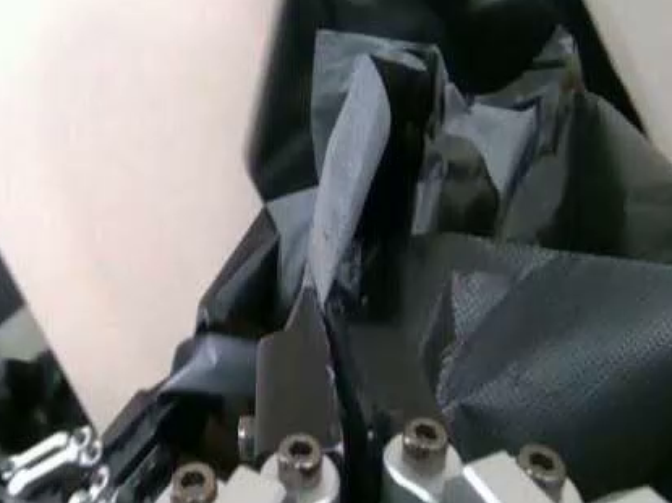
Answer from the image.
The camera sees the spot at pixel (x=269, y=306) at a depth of 0.236 m.
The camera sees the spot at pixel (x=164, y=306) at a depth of 0.631 m.
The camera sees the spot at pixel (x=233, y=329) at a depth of 0.229 m.
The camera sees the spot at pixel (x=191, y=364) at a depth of 0.225 m.
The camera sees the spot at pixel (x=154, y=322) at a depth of 0.646 m.
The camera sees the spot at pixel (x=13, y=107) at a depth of 0.612 m.
